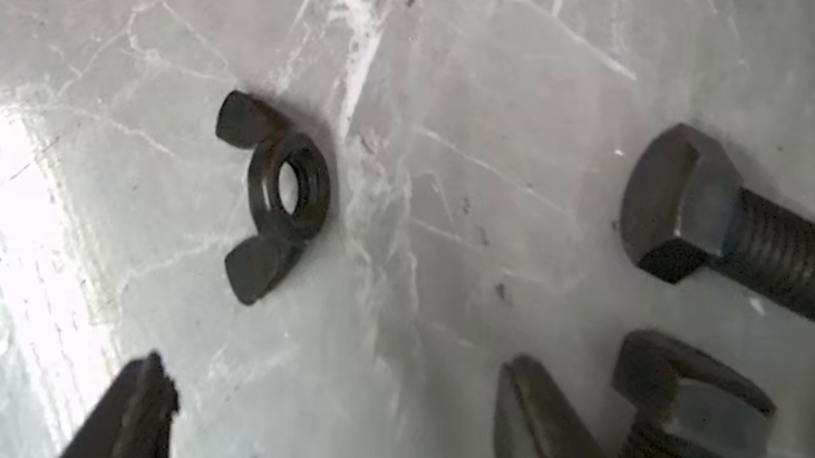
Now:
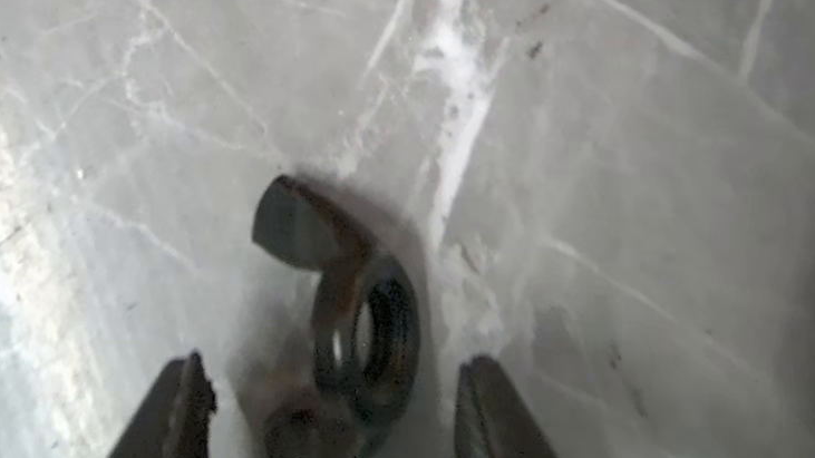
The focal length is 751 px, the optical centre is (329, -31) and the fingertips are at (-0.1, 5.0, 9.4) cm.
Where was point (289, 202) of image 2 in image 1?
[238, 105]
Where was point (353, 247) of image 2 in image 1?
[277, 125]
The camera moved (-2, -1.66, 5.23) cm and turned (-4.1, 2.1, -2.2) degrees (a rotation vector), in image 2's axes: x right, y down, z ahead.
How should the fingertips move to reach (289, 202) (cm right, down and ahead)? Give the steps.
Match in image 1: (238, 105)
Lens distortion: small
With the camera's turn undone = (238, 105) rotated by (4.1, -2.1, 2.2) degrees = (207, 47)
Parallax in y = 47 - 202 = -155 px
Pixels from centre = 47 - (-31) = 78 px
Depth = (focal length * move down - pixels from centre * move ahead) / parallax = (751 * (-1.66) - 78 * 5.23) / (-155) = (-1246.66 - 407.94) / (-155) = -1654.6 / (-155) = 10.7 cm
Right of the camera: about -0.6 cm
Down from the camera: about 3.1 cm
From the fingertips = (right, down, depth) - fingertips = (-0.6, 3.1, 10.7) - (-0.1, 5.0, 9.4) = (-0.5, -1.9, 1.3) cm
Between the fingers? no
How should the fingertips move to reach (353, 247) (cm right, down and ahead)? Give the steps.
Match in image 1: (277, 125)
Lens distortion: small
With the camera's turn undone = (277, 125) rotated by (4.1, -2.1, 2.2) degrees = (245, 67)
Parallax in y = 67 - 247 = -180 px
Pixels from centre = 67 - (-31) = 98 px
Depth = (focal length * move down - pixels from centre * move ahead) / parallax = (751 * (-1.66) - 98 * 5.23) / (-180) = (-1246.66 - 512.54) / (-180) = -1759.2 / (-180) = 9.8 cm
Right of the camera: about 0.3 cm
Down from the camera: about 3.4 cm
From the fingertips = (right, down, depth) - fingertips = (0.3, 3.4, 9.8) - (-0.1, 5.0, 9.4) = (0.4, -1.6, 0.4) cm
Between the fingers? maybe
